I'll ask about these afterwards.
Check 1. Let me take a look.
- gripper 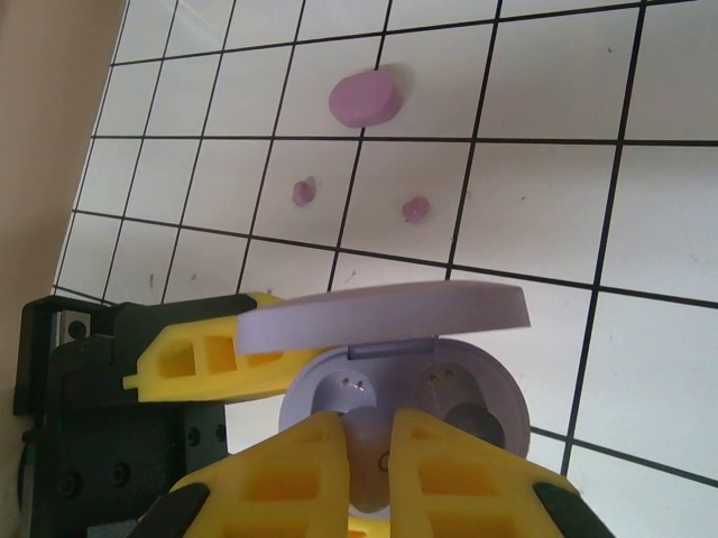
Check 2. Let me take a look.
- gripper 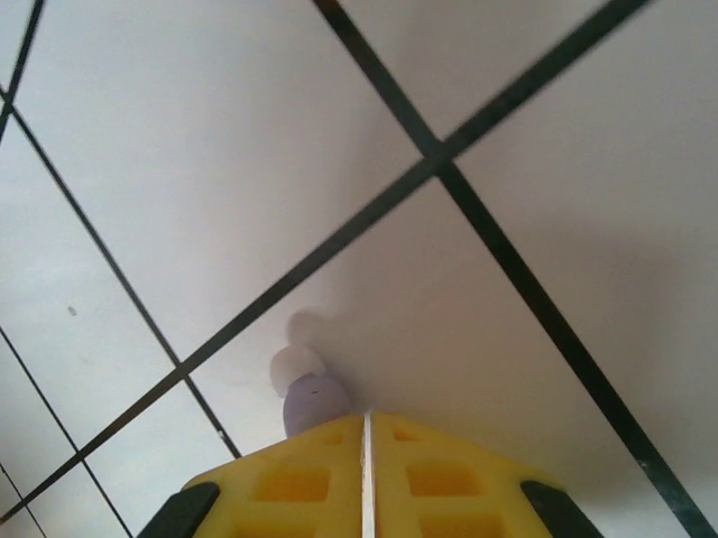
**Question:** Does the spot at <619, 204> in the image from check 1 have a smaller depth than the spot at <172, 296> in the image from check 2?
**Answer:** No

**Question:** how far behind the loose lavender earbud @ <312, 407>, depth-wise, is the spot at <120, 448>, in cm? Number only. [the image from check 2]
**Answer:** 7.3

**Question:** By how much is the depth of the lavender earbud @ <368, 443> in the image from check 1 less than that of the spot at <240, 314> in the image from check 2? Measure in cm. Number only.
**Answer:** 2.6

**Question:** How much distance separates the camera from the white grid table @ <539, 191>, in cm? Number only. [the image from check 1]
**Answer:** 31.5

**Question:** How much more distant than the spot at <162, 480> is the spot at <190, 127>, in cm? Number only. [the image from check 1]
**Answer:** 35.4

